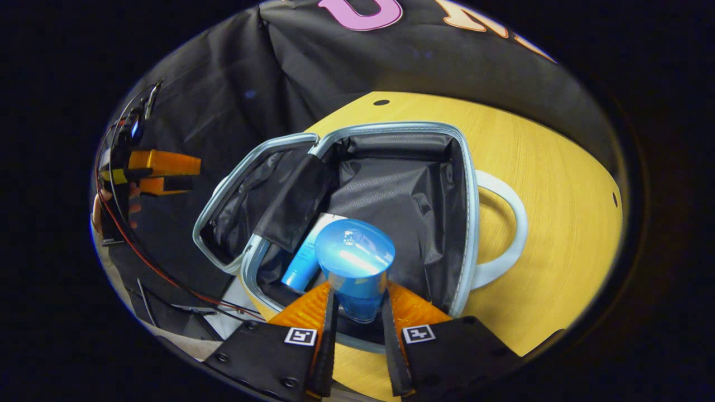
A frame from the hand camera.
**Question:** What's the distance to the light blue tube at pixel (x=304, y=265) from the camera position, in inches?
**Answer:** I'd say 8.9 inches.

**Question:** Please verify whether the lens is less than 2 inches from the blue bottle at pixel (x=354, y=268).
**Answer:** no

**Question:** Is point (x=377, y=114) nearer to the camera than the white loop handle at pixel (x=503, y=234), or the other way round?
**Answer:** the white loop handle at pixel (x=503, y=234)

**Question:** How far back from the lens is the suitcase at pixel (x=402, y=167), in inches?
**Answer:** I'd estimate 11.2 inches.

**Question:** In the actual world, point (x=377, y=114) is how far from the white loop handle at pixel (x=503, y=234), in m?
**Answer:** The distance is about 0.480 metres.

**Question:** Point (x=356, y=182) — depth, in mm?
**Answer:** Depth: 293 millimetres.

